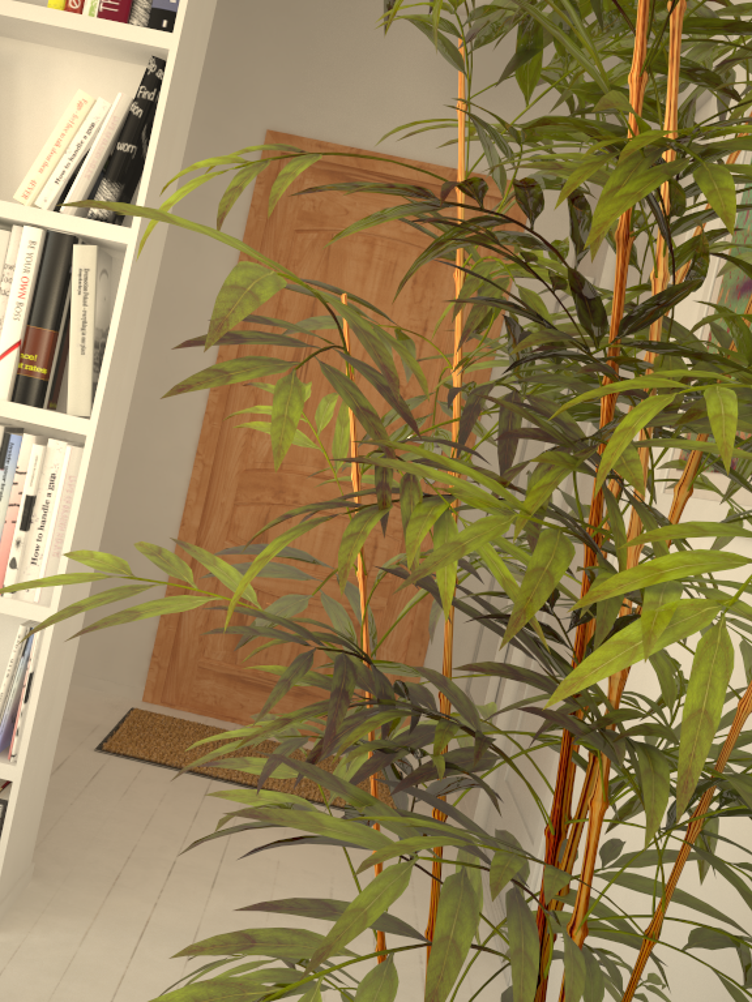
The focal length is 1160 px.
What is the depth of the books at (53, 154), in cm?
219.7
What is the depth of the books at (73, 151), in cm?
220.2
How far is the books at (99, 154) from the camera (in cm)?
222.2
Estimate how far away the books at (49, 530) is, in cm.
223.1
